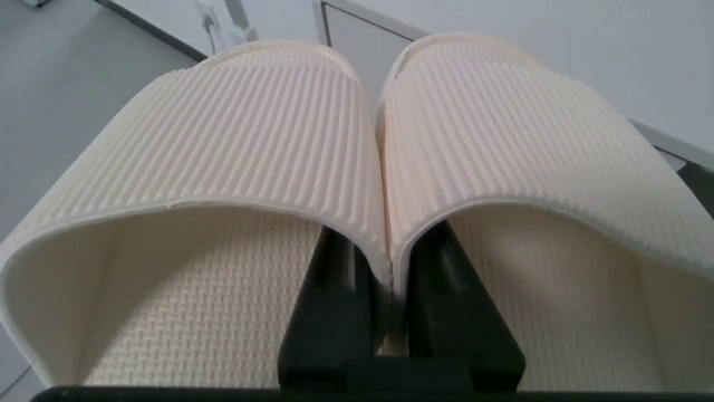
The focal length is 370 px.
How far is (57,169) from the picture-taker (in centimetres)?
118.9

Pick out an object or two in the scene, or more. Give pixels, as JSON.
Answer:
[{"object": "slippers", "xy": [256, 133]}]
